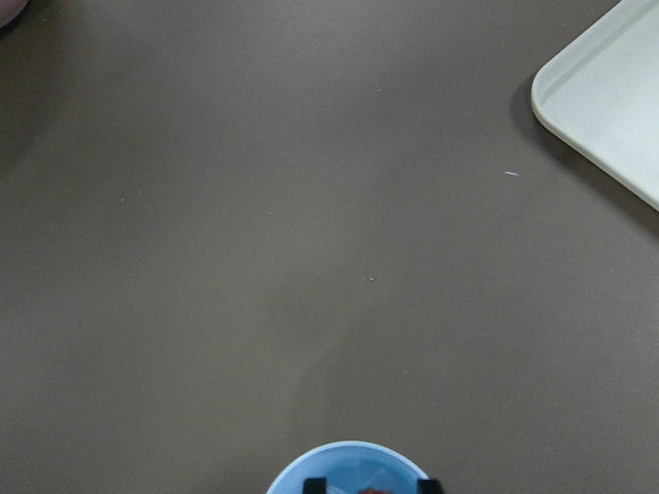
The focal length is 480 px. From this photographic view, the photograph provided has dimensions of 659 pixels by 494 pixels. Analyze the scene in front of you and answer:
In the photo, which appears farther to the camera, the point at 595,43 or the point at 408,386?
the point at 595,43

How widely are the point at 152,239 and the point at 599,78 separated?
12.71 inches

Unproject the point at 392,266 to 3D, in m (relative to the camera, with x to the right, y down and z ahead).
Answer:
(0.038, 0.013, 0.295)

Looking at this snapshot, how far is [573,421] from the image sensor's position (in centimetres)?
25.1

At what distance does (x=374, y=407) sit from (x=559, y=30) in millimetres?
296

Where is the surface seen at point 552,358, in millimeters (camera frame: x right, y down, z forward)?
(123, 63, 264)

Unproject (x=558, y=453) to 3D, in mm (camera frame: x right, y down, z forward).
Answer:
(118, 108, 247)

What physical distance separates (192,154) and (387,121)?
0.465 feet

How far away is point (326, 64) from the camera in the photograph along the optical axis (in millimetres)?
359

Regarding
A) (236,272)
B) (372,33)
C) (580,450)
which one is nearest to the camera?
(580,450)

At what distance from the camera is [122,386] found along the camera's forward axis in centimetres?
28.7

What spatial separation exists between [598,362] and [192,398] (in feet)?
0.756

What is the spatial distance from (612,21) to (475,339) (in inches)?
9.91

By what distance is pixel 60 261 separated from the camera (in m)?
0.323

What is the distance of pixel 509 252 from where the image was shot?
11.37 inches

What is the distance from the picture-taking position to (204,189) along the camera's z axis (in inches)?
13.03

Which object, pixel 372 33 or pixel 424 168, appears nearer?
pixel 424 168

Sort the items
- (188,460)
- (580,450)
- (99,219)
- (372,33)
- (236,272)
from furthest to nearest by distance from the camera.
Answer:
(372,33) > (99,219) > (236,272) > (188,460) > (580,450)

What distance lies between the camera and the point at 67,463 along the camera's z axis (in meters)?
0.274

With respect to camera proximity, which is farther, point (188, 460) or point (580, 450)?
point (188, 460)

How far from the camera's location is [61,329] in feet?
1.000

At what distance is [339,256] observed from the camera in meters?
0.301

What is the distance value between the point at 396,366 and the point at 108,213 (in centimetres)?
22.2
